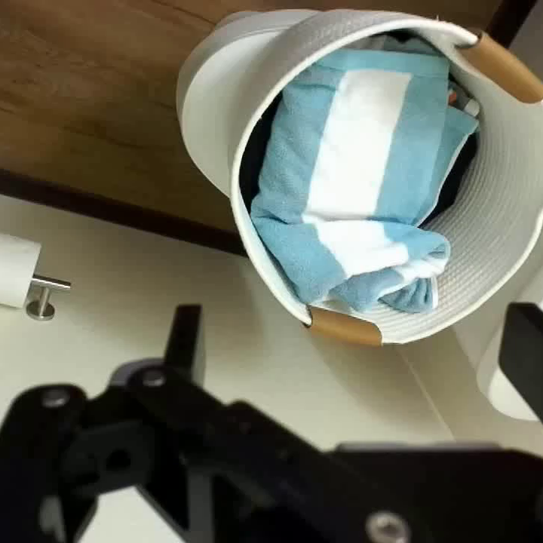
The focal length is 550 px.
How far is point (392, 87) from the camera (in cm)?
67.1
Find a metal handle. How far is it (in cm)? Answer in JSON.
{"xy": [41, 310], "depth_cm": 101.0}
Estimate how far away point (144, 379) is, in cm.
11.5
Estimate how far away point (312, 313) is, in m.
0.729
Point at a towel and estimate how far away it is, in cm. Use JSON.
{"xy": [369, 133], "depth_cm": 70.0}
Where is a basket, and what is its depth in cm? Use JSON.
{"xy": [517, 108], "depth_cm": 66.6}
